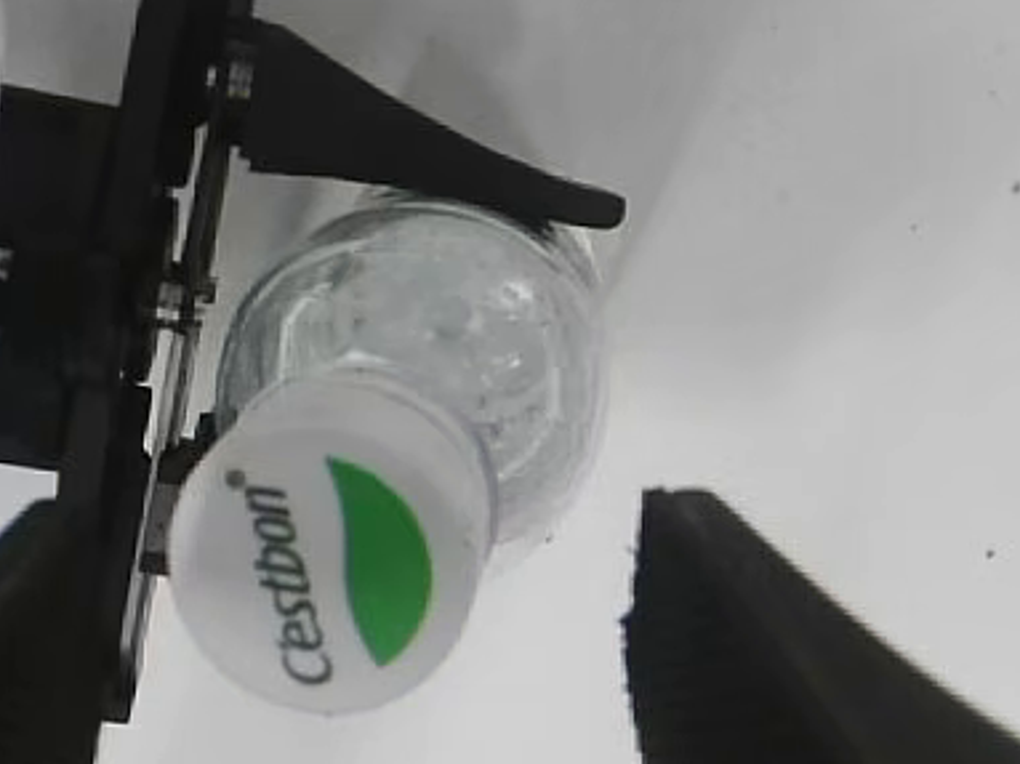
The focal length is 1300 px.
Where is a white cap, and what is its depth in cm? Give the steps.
Pixel: (331, 533)
Opposite edges: (248, 688), (416, 395)
Span in the image = √((416 - 248)² + (688 - 395)²) = 338 px
Real span ≈ 3.4 cm
Distance from the camera = focal length × real span / span in the image = 1300 × 3.4 / 338 = 13.1 cm
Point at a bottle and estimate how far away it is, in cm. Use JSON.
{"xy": [438, 445], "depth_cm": 12.9}
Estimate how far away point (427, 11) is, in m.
0.29
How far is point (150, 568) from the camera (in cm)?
23.7
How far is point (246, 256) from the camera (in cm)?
30.5
